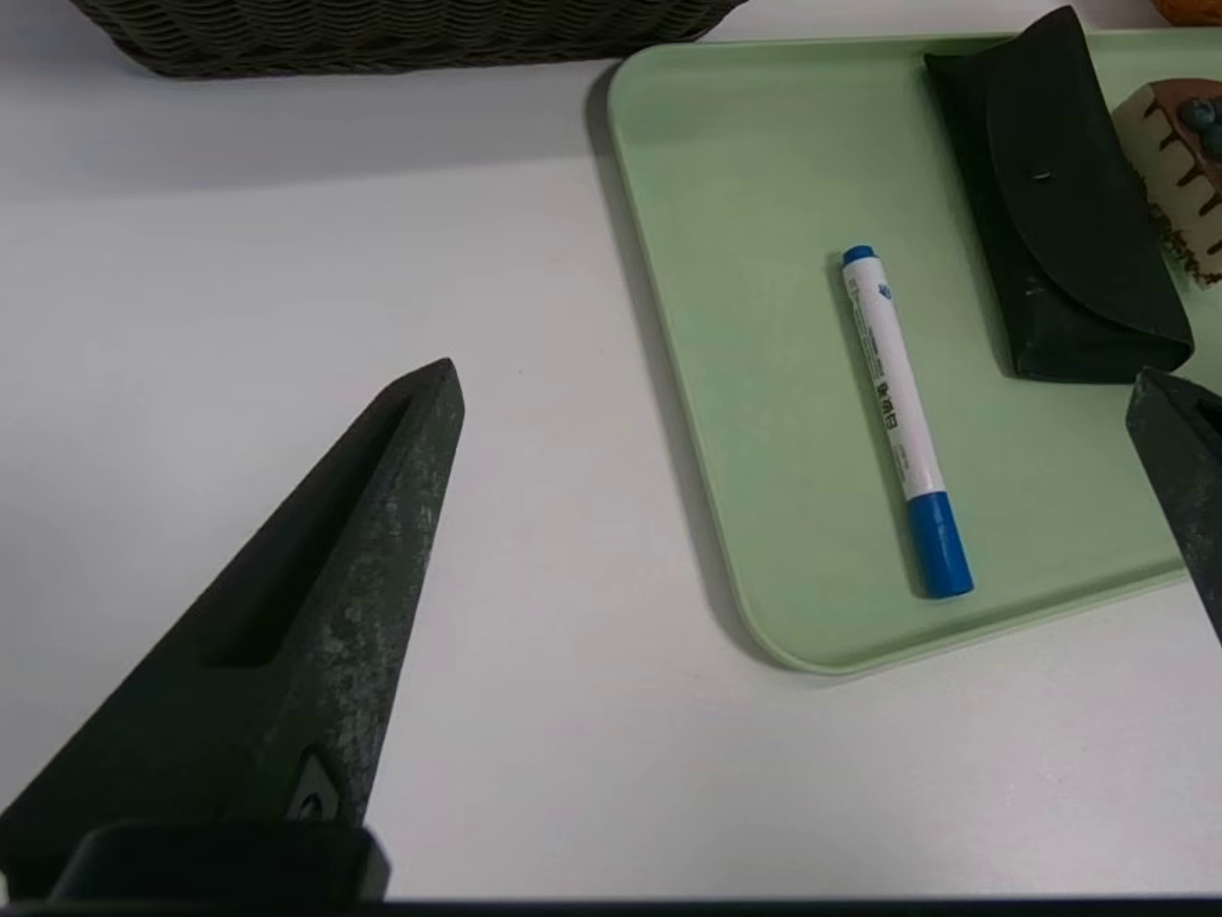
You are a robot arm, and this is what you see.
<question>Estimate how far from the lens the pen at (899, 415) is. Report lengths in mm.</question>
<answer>I'd estimate 346 mm.</answer>
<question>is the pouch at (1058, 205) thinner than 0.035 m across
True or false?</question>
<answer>False</answer>
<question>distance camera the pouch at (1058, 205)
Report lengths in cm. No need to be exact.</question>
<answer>38 cm or so.</answer>
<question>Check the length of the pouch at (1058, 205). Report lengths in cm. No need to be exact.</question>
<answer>Probably 16 cm.</answer>
